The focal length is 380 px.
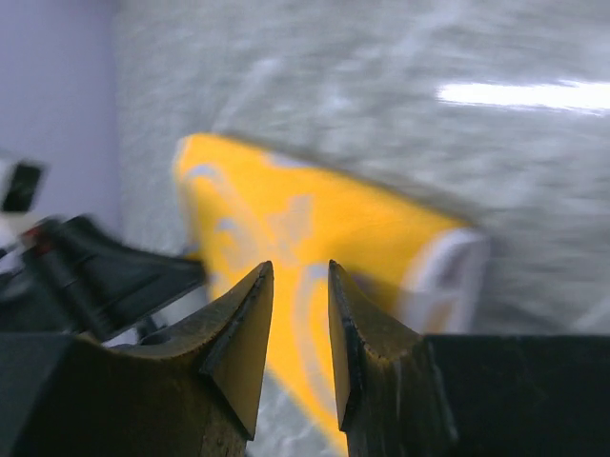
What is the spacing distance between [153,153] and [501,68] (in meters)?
0.420

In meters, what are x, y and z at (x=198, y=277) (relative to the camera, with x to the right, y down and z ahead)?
(-0.090, 0.041, 0.298)

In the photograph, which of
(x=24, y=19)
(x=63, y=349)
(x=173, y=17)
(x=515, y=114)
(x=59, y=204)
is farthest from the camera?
(x=59, y=204)

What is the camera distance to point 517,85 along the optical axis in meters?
0.119

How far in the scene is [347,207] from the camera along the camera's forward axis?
6.36 inches

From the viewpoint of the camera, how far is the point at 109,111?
628mm

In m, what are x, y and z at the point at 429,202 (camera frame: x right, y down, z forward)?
(0.047, -0.010, 0.150)

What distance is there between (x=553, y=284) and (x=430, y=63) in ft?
0.297

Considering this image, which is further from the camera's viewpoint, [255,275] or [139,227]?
[139,227]

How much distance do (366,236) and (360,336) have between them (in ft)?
0.261

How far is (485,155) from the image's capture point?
0.130m

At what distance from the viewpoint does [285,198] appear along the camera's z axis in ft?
0.644

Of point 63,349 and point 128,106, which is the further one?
point 128,106

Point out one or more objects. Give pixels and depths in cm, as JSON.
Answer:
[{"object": "towel", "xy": [286, 219], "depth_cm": 19.8}]

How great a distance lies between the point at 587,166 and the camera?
0.106m

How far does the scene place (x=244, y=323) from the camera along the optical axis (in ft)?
0.292

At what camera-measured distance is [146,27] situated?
434 millimetres

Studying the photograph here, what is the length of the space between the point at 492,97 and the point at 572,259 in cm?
5.8
